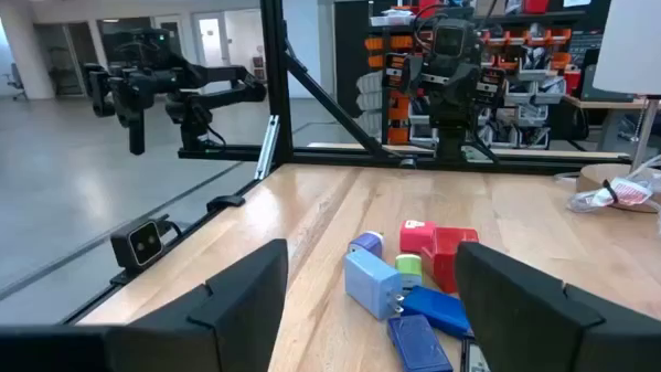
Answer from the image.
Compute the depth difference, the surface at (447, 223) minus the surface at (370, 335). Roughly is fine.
Relative to the camera, the surface at (447, 223) is deeper than the surface at (370, 335) by 192 mm.
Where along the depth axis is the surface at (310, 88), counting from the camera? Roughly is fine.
The estimated depth of the surface at (310, 88) from the camera is 741 mm.
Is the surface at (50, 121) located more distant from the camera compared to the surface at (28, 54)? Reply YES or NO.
YES
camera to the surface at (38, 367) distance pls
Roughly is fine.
In this image, the depth of the surface at (38, 367) is roughly 36 mm.
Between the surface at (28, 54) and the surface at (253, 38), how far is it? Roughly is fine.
The distance from the surface at (253, 38) to the surface at (28, 54) is 2736 mm.
